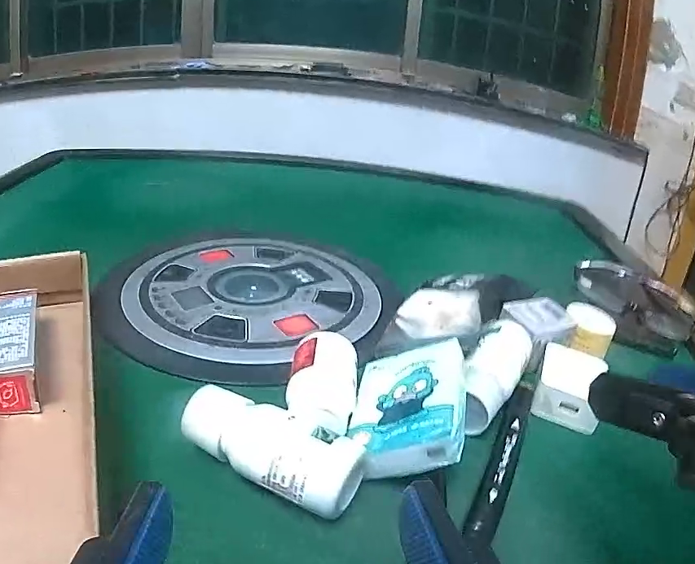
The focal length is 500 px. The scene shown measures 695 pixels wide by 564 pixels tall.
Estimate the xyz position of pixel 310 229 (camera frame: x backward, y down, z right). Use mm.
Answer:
(-486, -52, -35)

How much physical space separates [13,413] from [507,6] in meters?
1.636

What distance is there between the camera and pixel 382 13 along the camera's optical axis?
131.5cm

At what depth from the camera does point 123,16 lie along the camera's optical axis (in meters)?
1.350

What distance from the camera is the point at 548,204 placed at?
73.3 cm

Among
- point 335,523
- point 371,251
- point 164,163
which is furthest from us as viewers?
point 164,163

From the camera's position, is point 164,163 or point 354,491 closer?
point 354,491

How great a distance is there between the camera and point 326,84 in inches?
50.84

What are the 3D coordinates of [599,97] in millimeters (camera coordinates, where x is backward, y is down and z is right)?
(-1329, -590, 776)

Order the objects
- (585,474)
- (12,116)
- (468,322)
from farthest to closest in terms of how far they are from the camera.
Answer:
(12,116) > (468,322) > (585,474)

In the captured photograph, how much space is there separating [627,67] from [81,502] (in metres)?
1.597

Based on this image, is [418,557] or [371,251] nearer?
[418,557]

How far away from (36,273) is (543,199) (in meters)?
0.693

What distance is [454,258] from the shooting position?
46.9 centimetres

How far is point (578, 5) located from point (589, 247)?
1.218m

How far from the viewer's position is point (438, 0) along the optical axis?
1336 millimetres

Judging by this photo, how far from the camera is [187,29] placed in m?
1.307

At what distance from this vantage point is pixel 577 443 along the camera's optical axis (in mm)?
253

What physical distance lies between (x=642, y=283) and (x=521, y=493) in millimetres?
281

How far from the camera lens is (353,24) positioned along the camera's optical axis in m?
1.336

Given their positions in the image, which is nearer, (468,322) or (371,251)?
(468,322)

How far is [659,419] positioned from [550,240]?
1.562ft

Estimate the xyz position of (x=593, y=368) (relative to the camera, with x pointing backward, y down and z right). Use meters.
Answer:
(-0.282, 0.047, 0.154)
